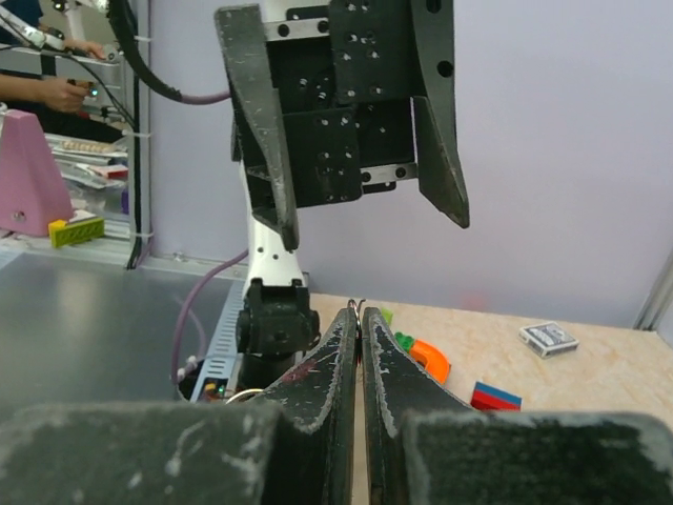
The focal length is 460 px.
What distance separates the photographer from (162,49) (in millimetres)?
689

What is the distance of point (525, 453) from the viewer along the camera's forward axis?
3.1 cm

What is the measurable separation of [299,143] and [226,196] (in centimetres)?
57.8

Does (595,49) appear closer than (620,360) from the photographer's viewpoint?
Yes

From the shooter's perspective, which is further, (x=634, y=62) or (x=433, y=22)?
(x=634, y=62)

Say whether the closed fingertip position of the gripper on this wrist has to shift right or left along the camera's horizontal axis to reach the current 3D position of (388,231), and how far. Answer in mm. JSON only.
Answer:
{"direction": "right", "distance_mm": 88}

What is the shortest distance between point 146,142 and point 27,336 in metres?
0.323

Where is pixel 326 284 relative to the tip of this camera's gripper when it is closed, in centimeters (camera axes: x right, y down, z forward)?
(-2.5, 4.0, 72.2)

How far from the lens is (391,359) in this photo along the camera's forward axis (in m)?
0.098

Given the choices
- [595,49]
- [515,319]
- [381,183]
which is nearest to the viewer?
[381,183]

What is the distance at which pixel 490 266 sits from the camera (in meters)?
0.858

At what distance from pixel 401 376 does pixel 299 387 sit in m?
0.020

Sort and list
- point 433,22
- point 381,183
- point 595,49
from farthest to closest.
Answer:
point 595,49 > point 381,183 > point 433,22

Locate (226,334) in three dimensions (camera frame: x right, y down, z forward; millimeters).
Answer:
(-158, 118, 674)

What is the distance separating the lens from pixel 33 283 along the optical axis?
0.709m

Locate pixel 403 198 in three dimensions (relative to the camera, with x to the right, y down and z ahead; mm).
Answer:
(119, -95, 797)

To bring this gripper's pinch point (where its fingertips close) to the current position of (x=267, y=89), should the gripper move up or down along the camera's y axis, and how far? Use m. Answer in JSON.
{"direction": "up", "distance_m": 0.094}

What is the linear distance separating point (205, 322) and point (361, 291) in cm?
30.8

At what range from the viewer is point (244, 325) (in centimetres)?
51.3

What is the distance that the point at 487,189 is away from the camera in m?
0.790

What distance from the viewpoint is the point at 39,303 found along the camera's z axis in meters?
0.668

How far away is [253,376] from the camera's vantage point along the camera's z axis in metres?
0.554

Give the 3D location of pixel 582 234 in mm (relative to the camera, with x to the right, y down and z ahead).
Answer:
(469, -35, 830)

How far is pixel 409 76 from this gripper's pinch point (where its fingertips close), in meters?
0.140

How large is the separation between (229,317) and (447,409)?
66.8 cm

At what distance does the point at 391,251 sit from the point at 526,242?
257 mm

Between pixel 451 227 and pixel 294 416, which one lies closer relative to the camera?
pixel 294 416
